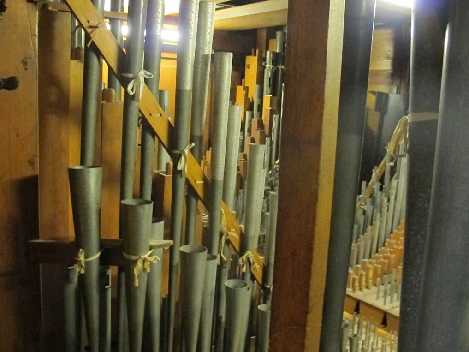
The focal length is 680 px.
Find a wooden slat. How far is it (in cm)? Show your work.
Position in the image: (71, 250)
Endpoints: (27, 252), (171, 244)
Apparent size = √((171 - 27)² + (252 - 244)²) = 144 px
Real size ≈ 51.2 cm
Distance from the camera = focal length × real size / apparent size = 680 × 51.2 / 144 = 241.8 cm
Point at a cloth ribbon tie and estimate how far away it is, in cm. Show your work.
Position in the image: (225, 235)
Endpoints: (219, 264), (223, 208)
Apparent size = √((223 - 219)² + (264 - 208)²) = 56 px
Real size ≈ 21.9 cm
Distance from the camera = focal length × real size / apparent size = 680 × 21.9 / 56 = 265.9 cm
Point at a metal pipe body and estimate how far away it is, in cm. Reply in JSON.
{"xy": [91, 248], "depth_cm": 236.9}
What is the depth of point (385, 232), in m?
3.78
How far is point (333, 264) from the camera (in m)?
1.60
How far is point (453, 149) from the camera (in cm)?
135.1
